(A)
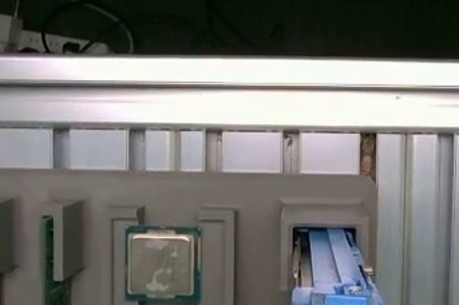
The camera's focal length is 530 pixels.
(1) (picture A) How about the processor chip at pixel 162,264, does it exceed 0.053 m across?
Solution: no
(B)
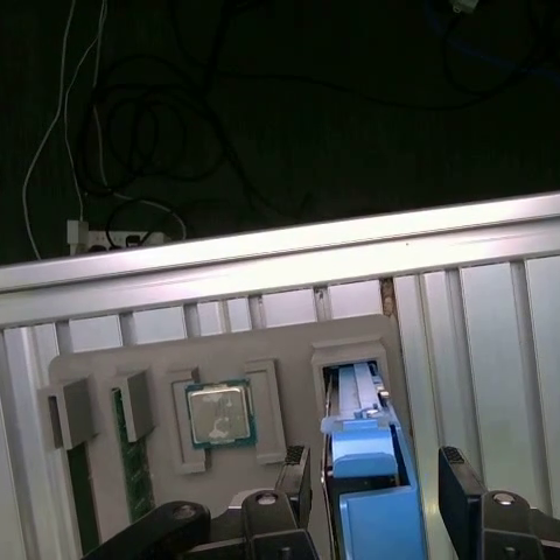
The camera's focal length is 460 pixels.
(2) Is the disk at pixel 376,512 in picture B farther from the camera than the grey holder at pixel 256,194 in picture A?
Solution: no
